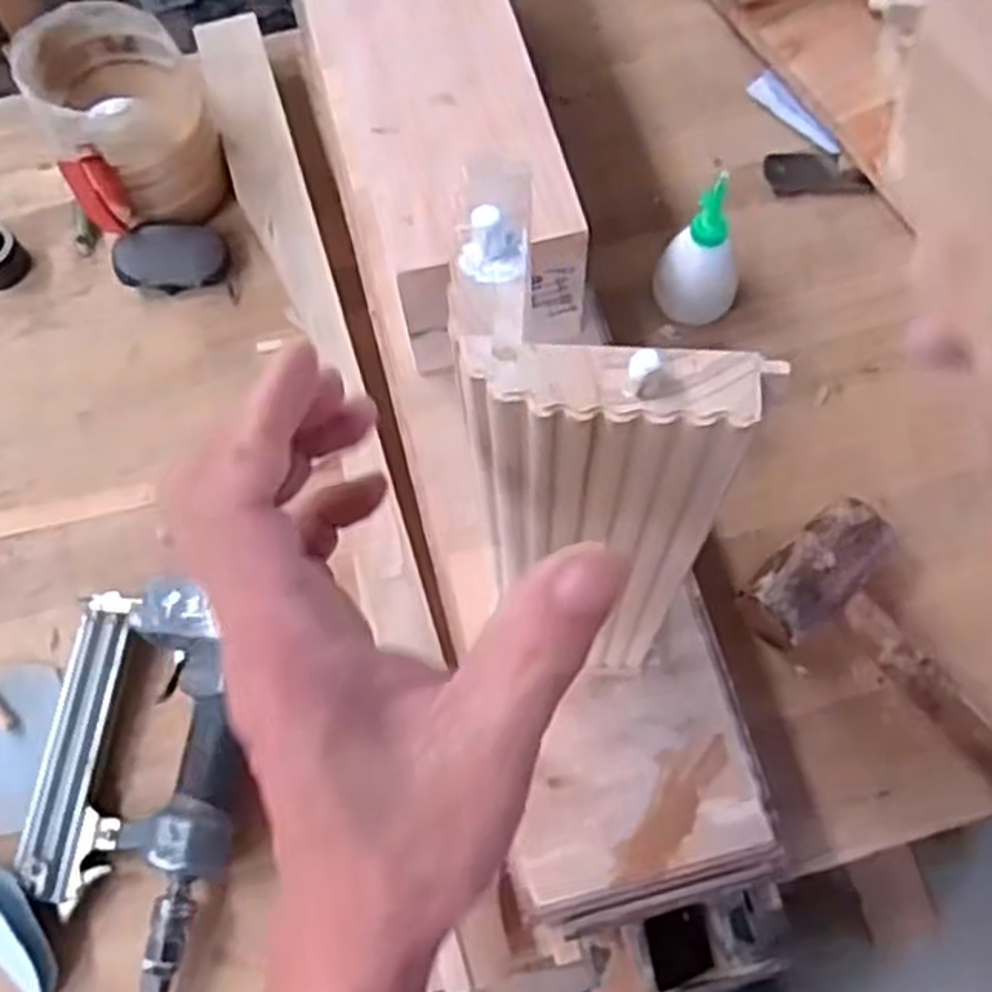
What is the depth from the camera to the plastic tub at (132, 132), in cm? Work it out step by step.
Edges: (73, 1), (188, 224)
True size across the view ≈ 20.1 cm
Apparent size = √((188 − 73)² + (224 − 1)²) = 251 px
Focal length ≈ 960 px
Distance = focal length × true size / apparent size = 960 × 20.1 / 251 = 76.9 cm
